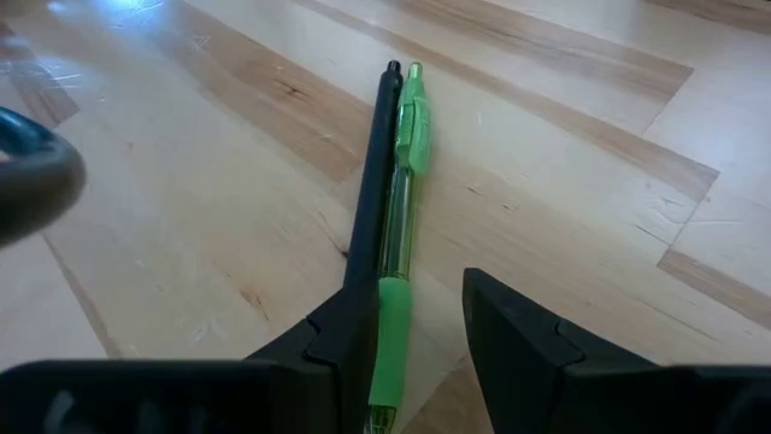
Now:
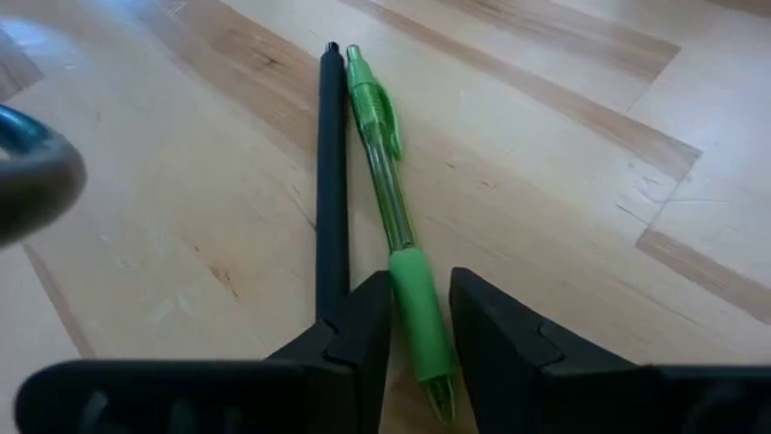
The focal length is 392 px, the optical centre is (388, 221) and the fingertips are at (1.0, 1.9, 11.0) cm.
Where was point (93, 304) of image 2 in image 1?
[130, 327]
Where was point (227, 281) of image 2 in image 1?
[258, 305]
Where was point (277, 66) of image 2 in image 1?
[299, 95]
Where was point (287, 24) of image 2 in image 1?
[306, 54]
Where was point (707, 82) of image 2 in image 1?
[721, 103]
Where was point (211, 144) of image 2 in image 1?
[238, 171]
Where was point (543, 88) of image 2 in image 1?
[557, 111]
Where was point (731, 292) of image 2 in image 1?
[755, 310]
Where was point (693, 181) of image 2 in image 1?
[712, 201]
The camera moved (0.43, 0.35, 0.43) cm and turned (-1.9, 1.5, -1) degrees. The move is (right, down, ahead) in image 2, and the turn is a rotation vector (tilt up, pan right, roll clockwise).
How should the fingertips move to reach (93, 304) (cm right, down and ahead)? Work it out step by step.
In image 1: (130, 327)
Lens distortion: small
With the camera's turn undone = (130, 327) rotated by (1.9, -1.5, 1) degrees = (116, 310)
Shift in x = 116 − 93 = 23 px
Pixels from centre = 116 − 388 = -272 px
Depth = (focal length × move right − pixels from centre × move ahead) / shift = (392 × 0.43 − (-272) × 0.43) / 23 = (168.56 − (-116.96)) / 23 = 285.52 / 23 = 12.4 cm
Right of the camera ≈ -9.5 cm
Down from the camera ≈ 2.7 cm
Offset = (right, down, depth) − fingertips = (-9.5, 2.7, 12.4) − (1.0, 1.9, 11.0) = (-10.5, 0.8, 1.4) cm
Between the fingers? no
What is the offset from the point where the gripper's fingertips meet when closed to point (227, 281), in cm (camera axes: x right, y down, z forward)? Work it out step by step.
In image 1: (258, 305)
Lens distortion: small, but there's too little parallax to triangulate reliably
Estimated depth ≈ 11.8 cm
Right of the camera = (x − centre x) × depth / focal length = (227 − 388) × 11.8 / 392 = -4.8 cm
Down from the camera = (y − centre y) × depth / focal length = (281 − 221) × 11.8 / 392 = 1.8 cm
Offset = (right, down, depth) − fingertips = (-4.8, 1.8, 11.8) − (1.0, 1.9, 11.0) = (-5.8, -0.1, 0.8) cm
Between the fingers? no
